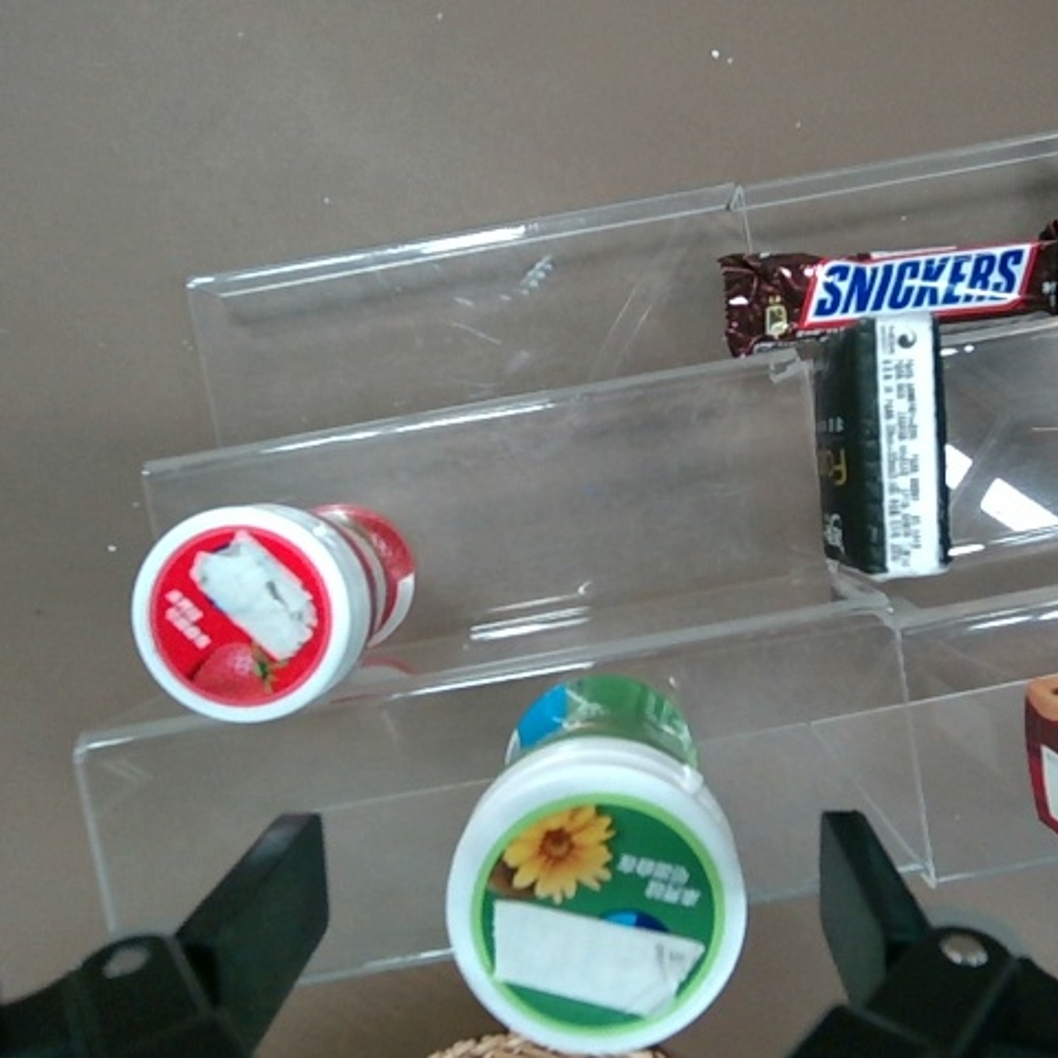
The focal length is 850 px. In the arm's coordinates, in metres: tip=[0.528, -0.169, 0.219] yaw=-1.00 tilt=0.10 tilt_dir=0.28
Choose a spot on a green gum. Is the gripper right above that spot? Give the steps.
Green gum: at (596, 891)
Spot straight below the gripper: (576, 822)
Offset right in the picture ~ 0.004 m
Offset up in the picture ~ -0.011 m
Picture right, in the arm's axes = (cos(yaw), sin(yaw)) = (cos(-1.00), sin(-1.00)) = (0.540, -0.841)
Picture up, in the arm's axes = (-sin(yaw), cos(yaw)) = (0.841, 0.540)
Move = offset right * picture right + offset up * picture up = 0.004 * (0.540, -0.841) + (-0.011) * (0.841, 0.540) = (-0.007, -0.009) m
Target = tip + move = (0.528, -0.169) + (-0.007, -0.009) = (0.521, -0.178) m
Length of the move = sqrt((-0.007)**2 + (-0.009)**2) = 0.011 m
Lined up (within 0.02 m)? 0.011 < 0.02, so yes
